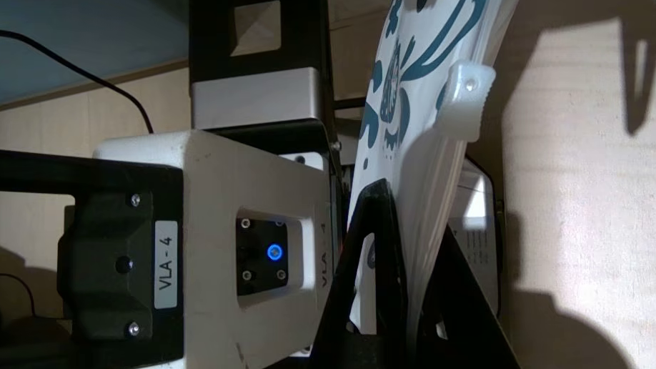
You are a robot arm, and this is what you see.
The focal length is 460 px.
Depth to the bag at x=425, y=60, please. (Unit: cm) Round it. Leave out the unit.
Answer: 10
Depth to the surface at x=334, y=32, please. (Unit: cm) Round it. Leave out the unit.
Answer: 127
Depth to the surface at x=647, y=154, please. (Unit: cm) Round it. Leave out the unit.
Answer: 27
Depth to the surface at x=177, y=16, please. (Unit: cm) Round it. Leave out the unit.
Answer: 117
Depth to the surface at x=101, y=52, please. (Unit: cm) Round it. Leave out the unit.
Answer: 135
